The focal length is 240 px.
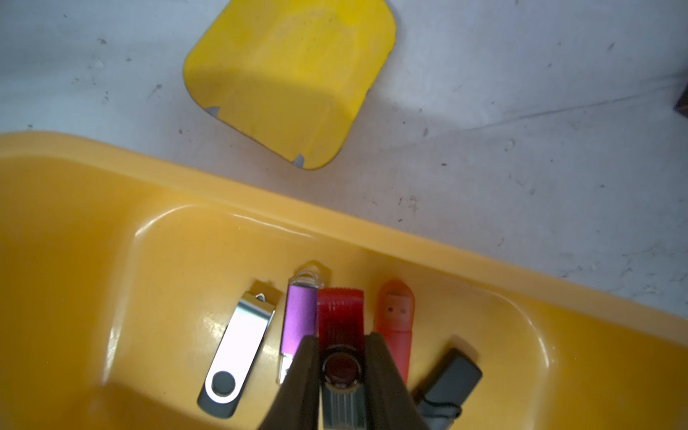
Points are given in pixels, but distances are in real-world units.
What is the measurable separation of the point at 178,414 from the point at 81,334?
0.203 feet

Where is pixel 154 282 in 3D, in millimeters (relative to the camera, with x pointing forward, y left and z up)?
(127, 98, -35)

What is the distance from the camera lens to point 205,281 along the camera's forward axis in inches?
4.99

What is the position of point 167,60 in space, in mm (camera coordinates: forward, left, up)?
(125, 89, 73)

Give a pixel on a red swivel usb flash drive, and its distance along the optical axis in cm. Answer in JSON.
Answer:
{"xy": [340, 320], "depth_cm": 8.6}

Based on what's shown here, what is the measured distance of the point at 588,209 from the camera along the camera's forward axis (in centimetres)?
12.0

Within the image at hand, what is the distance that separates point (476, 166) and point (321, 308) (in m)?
0.098

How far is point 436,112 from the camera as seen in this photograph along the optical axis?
0.121m

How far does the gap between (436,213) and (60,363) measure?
196 mm

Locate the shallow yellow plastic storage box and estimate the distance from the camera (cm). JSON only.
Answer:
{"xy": [74, 230], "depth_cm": 10.2}

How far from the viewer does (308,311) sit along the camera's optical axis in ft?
0.380

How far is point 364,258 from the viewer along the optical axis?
0.122m

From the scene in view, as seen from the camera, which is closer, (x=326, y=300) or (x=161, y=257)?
(x=326, y=300)

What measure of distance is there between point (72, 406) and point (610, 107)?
0.302 meters

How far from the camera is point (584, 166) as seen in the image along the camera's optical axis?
119mm

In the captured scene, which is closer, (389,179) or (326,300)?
(326,300)

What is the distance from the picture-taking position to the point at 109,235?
0.118 metres

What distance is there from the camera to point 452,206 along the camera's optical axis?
0.122 m
